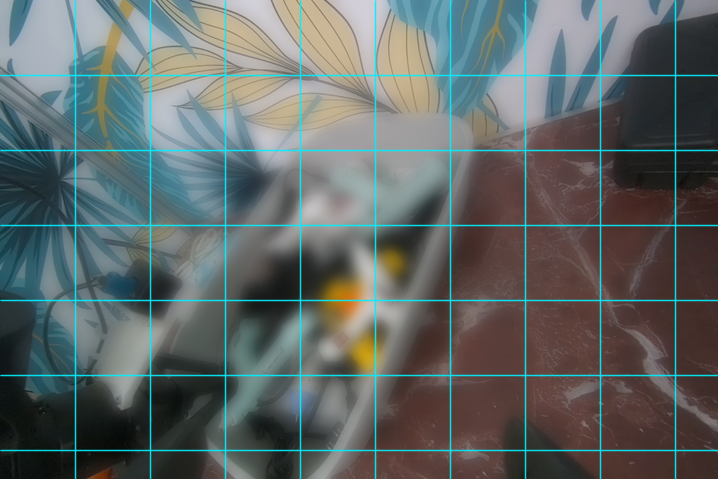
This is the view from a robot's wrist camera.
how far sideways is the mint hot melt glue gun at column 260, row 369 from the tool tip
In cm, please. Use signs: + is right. -11
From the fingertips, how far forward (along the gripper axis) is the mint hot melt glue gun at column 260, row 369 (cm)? 20
